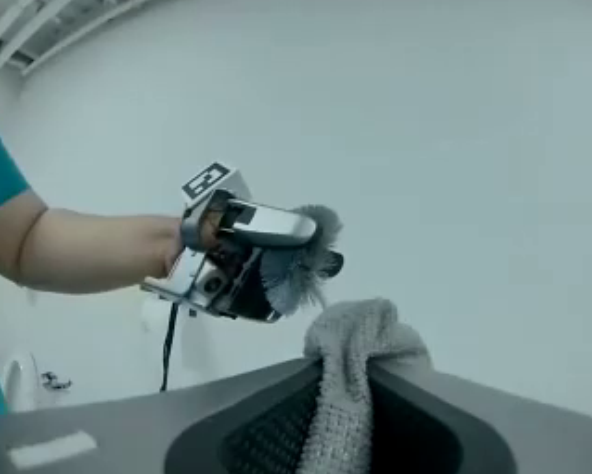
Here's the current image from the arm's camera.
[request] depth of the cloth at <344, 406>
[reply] 7.1 cm.
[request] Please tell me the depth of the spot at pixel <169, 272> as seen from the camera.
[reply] 28.2 cm.
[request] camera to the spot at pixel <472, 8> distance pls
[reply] 68.0 cm.
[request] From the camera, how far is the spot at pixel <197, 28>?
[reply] 106.5 cm.
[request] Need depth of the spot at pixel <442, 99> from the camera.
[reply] 70.3 cm.
